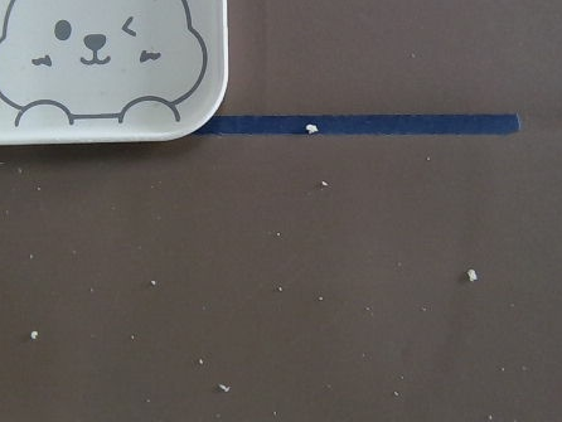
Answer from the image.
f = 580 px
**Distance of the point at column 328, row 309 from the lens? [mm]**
296 mm

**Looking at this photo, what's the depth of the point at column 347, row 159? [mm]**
292 mm

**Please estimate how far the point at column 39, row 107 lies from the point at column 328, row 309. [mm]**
183 mm

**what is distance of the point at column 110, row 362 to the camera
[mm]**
306 mm

